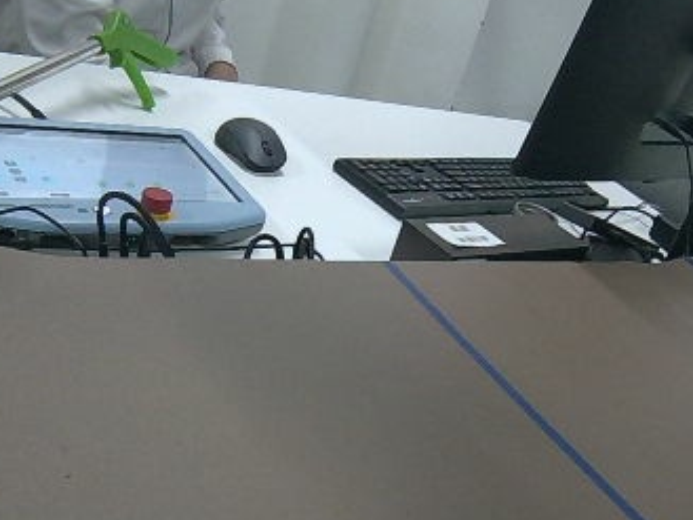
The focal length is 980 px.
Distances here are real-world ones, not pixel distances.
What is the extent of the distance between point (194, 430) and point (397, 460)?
0.395ft

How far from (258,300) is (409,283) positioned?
0.152 metres

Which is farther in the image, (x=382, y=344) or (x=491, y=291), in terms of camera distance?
(x=491, y=291)

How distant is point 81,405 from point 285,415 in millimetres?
117

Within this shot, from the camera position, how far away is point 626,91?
103.5 centimetres

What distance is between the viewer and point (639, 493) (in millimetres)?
616

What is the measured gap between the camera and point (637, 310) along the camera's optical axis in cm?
88.8

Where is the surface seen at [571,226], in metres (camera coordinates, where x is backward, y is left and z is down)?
(-1.232, -0.286, -0.043)

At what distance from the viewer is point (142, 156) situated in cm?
105.4

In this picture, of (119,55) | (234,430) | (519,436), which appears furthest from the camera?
(119,55)

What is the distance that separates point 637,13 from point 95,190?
1.814 feet

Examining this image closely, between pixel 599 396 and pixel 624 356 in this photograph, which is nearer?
pixel 599 396

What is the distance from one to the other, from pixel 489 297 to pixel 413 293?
7.5 centimetres

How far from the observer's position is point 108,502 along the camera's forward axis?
1.562 ft

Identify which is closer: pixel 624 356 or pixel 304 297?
pixel 304 297

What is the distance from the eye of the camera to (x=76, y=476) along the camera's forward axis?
1.592ft

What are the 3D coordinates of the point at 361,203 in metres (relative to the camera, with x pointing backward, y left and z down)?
(-1.202, -0.019, -0.069)

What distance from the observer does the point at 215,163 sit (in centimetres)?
108.3

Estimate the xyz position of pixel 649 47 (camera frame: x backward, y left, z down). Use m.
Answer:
(-1.014, -0.313, -0.219)

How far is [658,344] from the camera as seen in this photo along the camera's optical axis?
0.835m

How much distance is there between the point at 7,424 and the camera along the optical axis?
19.91 inches

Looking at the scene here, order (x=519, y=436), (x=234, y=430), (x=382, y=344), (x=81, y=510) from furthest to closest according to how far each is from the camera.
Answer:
1. (x=382, y=344)
2. (x=519, y=436)
3. (x=234, y=430)
4. (x=81, y=510)

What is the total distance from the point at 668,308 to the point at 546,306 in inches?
6.10
